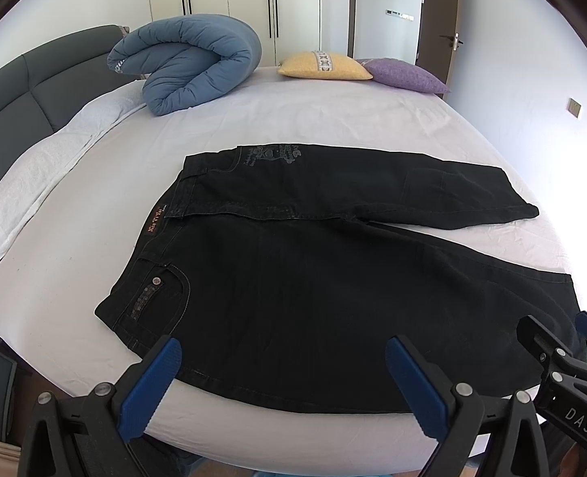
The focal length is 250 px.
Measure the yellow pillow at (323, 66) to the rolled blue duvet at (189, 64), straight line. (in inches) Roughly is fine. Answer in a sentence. Measured point to point, the yellow pillow at (323, 66) and the rolled blue duvet at (189, 64) are 23 inches apart.
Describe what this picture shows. A black pair of trousers is spread out on a bed with a white sheet, with bedding and two pillows at the far side and gripper arms with blue pads in the foreground.
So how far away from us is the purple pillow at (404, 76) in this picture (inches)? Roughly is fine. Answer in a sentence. The scene depth at the purple pillow at (404, 76) is 34 inches.
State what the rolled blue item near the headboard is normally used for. It is bedding, normally used to keep someone warm while they sleep.
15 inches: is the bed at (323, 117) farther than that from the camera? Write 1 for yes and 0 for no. 1
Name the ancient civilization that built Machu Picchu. The Inca
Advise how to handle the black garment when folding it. Grip it by its edges, lay one leg neatly over the other and smooth out the wrinkles before folding it further.
